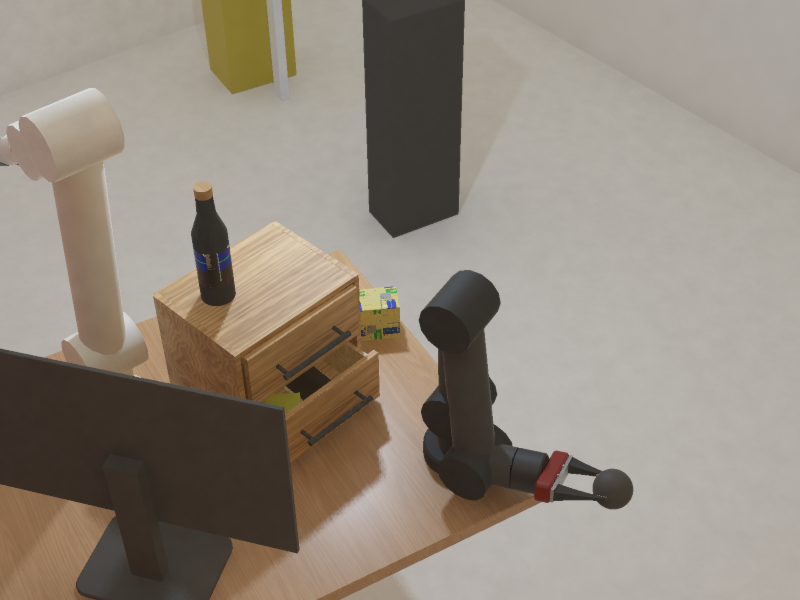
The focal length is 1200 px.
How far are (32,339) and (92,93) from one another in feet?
6.530

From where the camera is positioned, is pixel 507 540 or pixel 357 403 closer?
pixel 357 403

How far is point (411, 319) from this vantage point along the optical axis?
11.912 ft

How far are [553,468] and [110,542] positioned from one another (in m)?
0.747

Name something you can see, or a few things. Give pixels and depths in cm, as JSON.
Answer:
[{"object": "monitor", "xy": [148, 472], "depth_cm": 179.4}, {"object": "bottle", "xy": [211, 249], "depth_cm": 196.6}]

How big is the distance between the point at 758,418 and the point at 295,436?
170.2 cm

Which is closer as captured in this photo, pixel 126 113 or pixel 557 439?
pixel 557 439

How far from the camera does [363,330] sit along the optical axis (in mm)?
2347

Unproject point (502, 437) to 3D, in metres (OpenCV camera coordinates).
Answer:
(0.175, 0.234, 2.046)

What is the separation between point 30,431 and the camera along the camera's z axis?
5.936ft

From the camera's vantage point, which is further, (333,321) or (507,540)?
(507,540)

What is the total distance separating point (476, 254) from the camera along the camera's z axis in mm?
3855

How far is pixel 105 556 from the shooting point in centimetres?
197.7

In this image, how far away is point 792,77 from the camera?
401.0 cm

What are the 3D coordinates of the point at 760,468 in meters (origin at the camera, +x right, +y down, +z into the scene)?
(0.956, 0.447, 3.187)

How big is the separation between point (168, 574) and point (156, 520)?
0.134 meters

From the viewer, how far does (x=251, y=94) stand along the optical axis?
4573mm

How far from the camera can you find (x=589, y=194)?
4.087 meters
